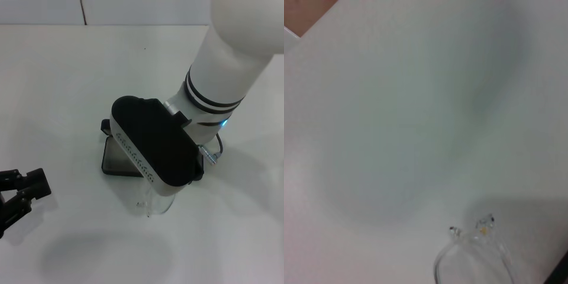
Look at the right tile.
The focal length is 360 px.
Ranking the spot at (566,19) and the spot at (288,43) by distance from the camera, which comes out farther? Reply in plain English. The spot at (566,19) is deeper.
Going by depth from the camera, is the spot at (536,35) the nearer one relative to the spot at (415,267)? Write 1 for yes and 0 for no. 0
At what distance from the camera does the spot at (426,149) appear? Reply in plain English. Looks like 21.1 cm.
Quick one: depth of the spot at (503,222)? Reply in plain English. 21.4 cm from the camera.
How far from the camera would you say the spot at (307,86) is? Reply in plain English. That's 20.2 cm.
